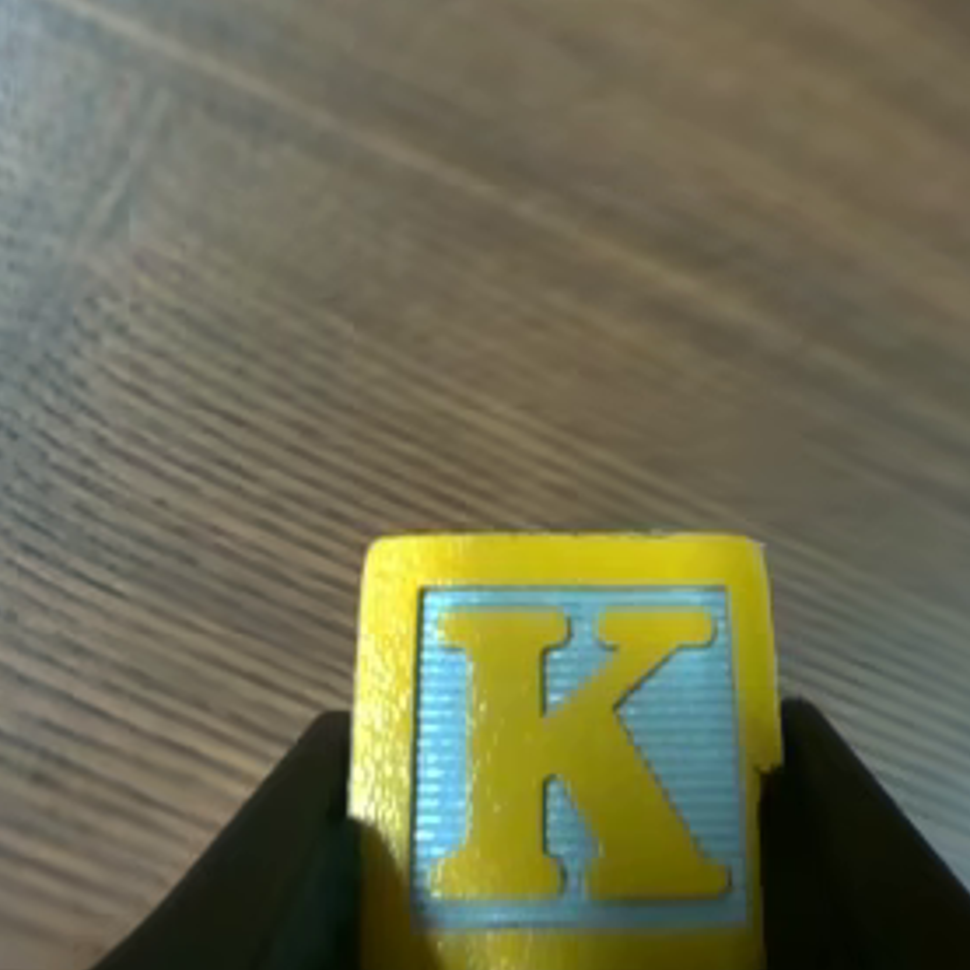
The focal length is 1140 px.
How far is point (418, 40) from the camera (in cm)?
12.7
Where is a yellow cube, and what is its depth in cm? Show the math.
Location: (565, 695)
Edges: (351, 758), (779, 758)
Size in the image = 779 − 351 = 428 px
Physical size ≈ 3.1 cm
Distance from the camera = focal length × physical size / size in the image = 1140 × 3.1 / 428 = 8.3 cm
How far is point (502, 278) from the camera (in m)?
0.129
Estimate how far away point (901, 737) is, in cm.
13.9
